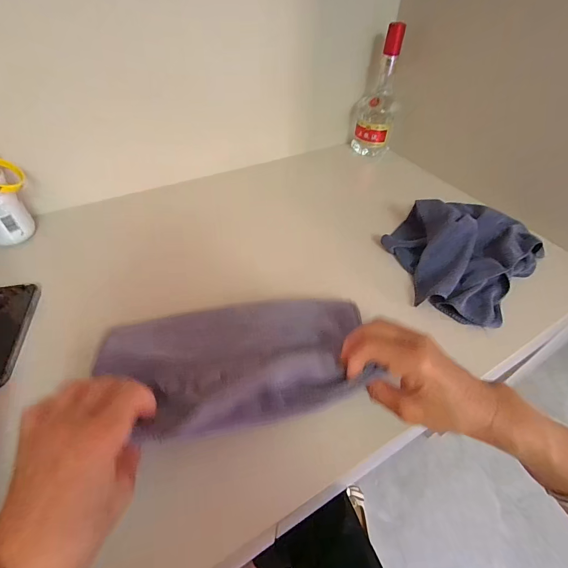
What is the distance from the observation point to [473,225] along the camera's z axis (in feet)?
1.545

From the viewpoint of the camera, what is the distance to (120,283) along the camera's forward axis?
74.9 centimetres

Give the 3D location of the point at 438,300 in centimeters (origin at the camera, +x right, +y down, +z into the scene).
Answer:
(20.8, 2.2, 43.4)

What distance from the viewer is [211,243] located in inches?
33.31

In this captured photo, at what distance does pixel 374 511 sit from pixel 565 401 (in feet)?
2.503

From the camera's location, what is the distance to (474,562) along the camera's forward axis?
32.92 inches

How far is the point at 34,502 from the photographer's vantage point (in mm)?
182

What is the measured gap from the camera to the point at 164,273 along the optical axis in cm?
80.5

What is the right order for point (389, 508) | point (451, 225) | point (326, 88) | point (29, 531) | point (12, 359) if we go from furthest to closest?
point (389, 508)
point (326, 88)
point (451, 225)
point (12, 359)
point (29, 531)

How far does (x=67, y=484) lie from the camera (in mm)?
189

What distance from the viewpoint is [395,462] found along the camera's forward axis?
0.960 metres

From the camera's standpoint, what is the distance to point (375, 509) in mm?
891

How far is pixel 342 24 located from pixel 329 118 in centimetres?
17.9

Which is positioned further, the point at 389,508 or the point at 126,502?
the point at 389,508

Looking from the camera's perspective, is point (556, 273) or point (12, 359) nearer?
point (12, 359)

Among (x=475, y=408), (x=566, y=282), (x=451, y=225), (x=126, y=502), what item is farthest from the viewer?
(x=566, y=282)

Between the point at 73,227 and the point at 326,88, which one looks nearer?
the point at 73,227

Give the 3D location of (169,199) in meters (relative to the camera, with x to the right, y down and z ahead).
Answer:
(-0.282, -0.207, 0.791)

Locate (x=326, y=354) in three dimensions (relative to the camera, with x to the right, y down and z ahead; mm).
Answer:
(40, 67, 305)

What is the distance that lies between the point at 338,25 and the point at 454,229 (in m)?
0.529

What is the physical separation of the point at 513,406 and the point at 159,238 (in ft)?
2.479

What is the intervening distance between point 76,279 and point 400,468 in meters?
1.001

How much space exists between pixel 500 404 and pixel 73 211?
0.756 meters
